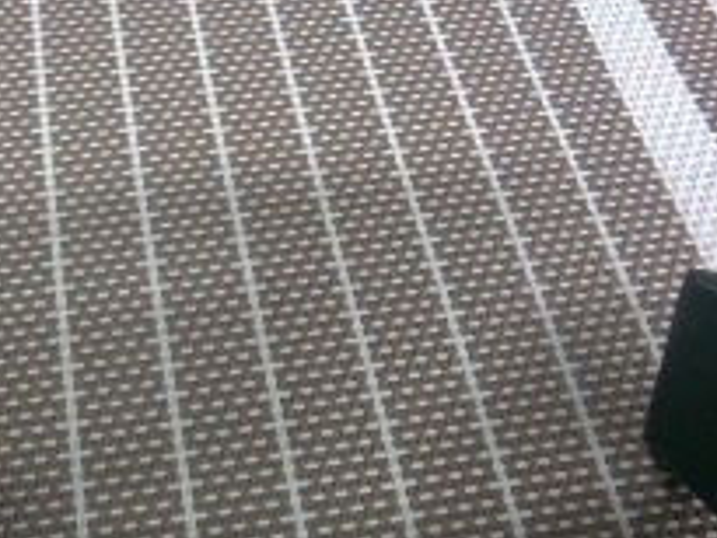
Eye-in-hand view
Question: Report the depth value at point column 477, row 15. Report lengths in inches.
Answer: 5

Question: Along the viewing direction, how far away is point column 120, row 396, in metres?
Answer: 0.09

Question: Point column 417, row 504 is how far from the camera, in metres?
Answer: 0.09

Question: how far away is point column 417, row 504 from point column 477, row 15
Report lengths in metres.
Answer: 0.08

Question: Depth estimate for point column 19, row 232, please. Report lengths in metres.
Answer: 0.10

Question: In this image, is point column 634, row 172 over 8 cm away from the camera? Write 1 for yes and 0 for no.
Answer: 1

